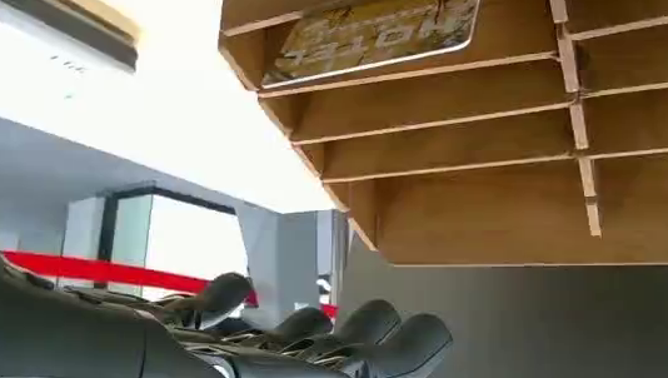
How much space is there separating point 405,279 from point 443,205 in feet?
0.309

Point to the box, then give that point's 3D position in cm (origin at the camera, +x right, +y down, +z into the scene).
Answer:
[561, 178], at (9.6, -0.4, 23.2)

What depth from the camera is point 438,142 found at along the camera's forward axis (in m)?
0.208

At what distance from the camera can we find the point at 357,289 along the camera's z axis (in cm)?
34.6

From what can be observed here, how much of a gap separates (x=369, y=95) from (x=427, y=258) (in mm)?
87

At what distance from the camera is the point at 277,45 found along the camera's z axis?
0.192 meters

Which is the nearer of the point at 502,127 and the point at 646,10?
the point at 646,10

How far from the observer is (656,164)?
0.715ft

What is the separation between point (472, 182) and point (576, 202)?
4.5cm

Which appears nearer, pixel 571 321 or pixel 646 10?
pixel 646 10

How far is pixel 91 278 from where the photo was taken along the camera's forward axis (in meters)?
1.310

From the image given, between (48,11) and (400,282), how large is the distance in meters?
0.252

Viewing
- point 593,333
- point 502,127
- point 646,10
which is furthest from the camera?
point 593,333

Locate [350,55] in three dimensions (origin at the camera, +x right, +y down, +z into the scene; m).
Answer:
(0.004, -0.032, 0.131)

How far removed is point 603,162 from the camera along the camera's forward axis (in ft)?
0.745

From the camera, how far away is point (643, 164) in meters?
0.220

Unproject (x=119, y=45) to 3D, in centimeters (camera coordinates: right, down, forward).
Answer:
(-13.0, -8.7, 32.3)

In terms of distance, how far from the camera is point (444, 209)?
0.827ft
